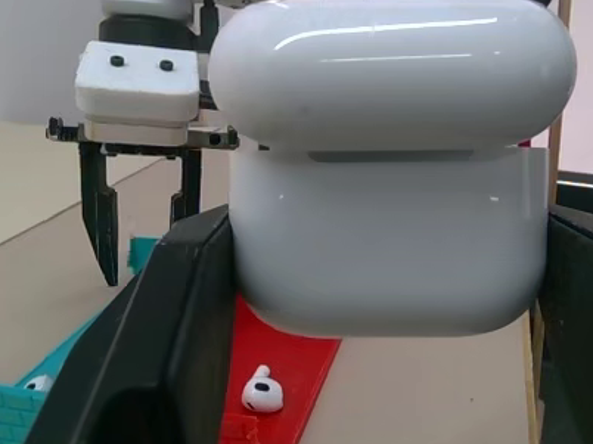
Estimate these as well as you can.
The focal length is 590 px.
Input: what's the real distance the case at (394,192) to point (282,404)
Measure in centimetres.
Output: 18.9
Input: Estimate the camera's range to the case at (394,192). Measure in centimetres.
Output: 8.4
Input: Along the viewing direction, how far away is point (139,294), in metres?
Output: 0.072
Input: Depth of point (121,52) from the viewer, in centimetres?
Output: 25.6
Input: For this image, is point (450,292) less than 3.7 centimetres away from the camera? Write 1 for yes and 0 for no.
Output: 0
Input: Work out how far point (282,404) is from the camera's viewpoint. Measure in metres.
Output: 0.253
